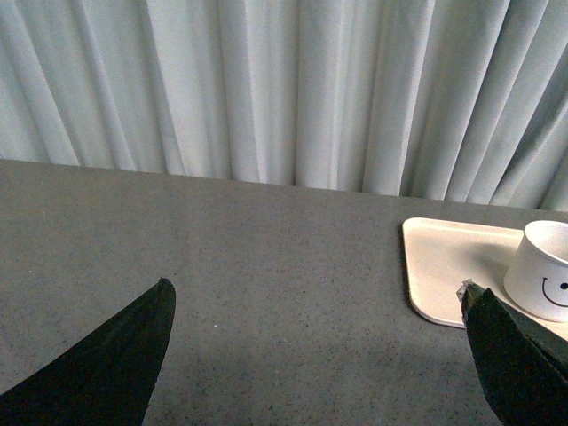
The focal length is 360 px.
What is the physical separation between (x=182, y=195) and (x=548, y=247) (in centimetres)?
56.8

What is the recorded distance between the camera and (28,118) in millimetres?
707

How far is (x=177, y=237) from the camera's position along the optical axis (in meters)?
0.542

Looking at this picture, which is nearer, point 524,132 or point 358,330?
point 358,330

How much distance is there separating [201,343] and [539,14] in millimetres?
583

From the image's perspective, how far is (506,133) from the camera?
566mm

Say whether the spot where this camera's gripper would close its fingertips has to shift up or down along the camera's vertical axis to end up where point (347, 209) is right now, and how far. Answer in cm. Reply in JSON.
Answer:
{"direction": "up", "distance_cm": 3.6}

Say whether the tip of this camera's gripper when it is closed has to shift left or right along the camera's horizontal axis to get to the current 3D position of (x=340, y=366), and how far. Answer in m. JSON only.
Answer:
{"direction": "right", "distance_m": 0.047}

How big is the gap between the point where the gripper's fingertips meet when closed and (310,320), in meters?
0.313

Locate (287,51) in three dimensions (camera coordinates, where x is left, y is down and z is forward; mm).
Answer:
(-7, -279, 591)

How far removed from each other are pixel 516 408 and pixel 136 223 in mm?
578

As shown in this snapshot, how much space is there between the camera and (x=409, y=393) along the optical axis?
0.325 meters

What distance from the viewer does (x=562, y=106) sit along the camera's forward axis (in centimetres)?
53.4

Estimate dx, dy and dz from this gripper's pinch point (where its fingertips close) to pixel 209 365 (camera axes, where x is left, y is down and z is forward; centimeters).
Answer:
(8.2, 12.3, 24.6)

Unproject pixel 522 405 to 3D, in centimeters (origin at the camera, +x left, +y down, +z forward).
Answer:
(-5.3, 4.1, 7.7)

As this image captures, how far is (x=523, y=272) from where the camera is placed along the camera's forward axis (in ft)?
1.290

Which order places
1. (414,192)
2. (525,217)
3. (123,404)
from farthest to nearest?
1. (414,192)
2. (525,217)
3. (123,404)

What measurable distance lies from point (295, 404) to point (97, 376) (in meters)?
0.288

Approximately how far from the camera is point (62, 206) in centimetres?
61.9

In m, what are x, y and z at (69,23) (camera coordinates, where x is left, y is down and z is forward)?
(0.362, -0.330, 0.594)

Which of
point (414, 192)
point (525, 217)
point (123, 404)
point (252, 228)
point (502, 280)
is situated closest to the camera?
point (123, 404)

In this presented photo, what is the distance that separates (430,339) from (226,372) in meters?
0.217

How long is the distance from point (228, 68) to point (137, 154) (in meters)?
0.280

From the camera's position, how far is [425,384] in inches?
13.13

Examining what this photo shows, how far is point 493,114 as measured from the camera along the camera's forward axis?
54.6 centimetres

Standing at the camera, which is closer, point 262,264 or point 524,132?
point 262,264

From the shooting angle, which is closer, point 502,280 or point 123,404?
point 123,404
